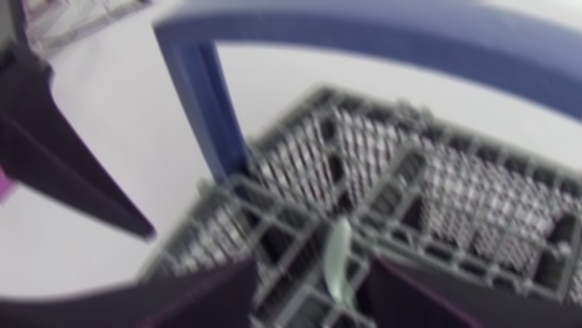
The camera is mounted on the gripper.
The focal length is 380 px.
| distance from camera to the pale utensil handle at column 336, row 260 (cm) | 12.7 |
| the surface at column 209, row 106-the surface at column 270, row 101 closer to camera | surface at column 209, row 106 |
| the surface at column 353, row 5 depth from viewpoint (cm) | 6.6 |
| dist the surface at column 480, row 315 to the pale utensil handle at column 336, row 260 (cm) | 6.8 |
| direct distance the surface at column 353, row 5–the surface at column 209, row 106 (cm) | 8.7 |
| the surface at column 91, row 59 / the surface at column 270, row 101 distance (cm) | 42.9 |
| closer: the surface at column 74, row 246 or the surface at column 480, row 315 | surface at column 480, row 315 |
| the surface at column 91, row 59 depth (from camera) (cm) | 62.1 |
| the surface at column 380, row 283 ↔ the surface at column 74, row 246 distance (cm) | 33.2 |
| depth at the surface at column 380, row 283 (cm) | 11.6 |
